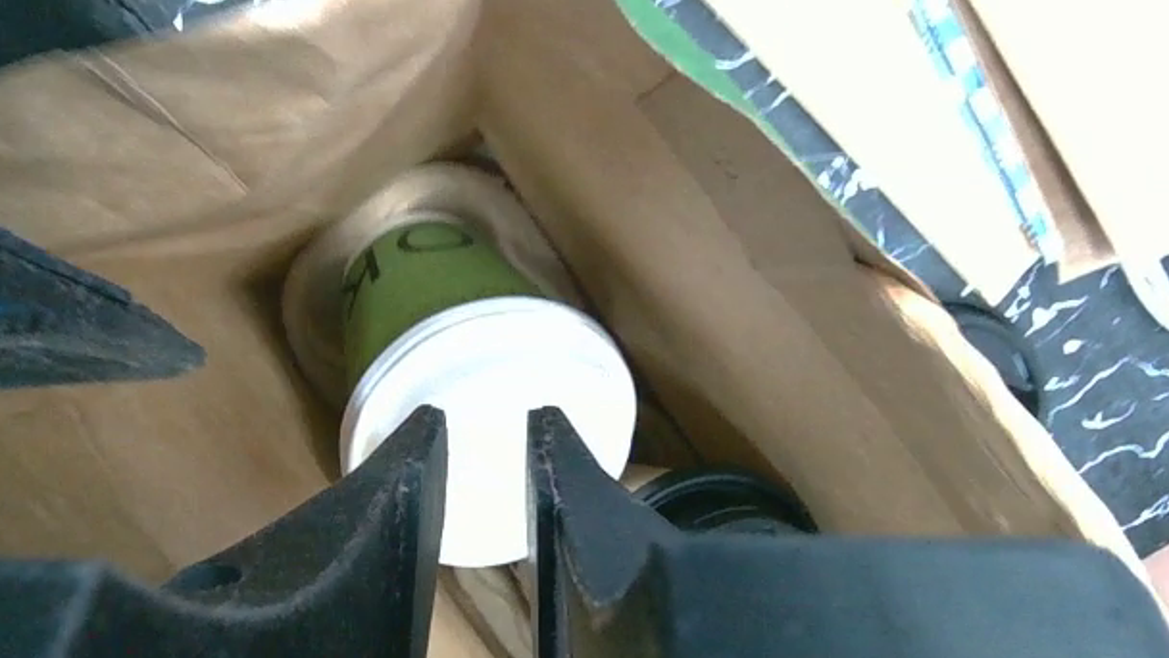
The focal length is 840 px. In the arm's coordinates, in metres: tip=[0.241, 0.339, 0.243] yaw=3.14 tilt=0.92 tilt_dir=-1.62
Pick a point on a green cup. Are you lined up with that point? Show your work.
Green cup: at (429, 268)
Spot straight below the gripper: (475, 401)
Gap right in the picture: about -0.013 m
Gap up in the picture: about 0.039 m
Picture right, in the arm's axes = (cos(yaw), sin(yaw)) = (cos(3.14), sin(3.14)) = (-1.000, 0.002)
Picture up, in the arm's axes = (-sin(yaw), cos(yaw)) = (-0.002, -1.000)
Move = gap right * picture right + gap up * picture up = -0.013 * (-1.000, 0.002) + 0.039 * (-0.002, -1.000) = (0.013, -0.039) m
Goal = tip + move = (0.241, 0.339) + (0.013, -0.039) = (0.254, 0.300) m
Distance to move = sqrt(0.013^2 + (-0.039)^2) = 0.041 m
Lined up (within 0.02 m)? 0.041 >= 0.02, so no
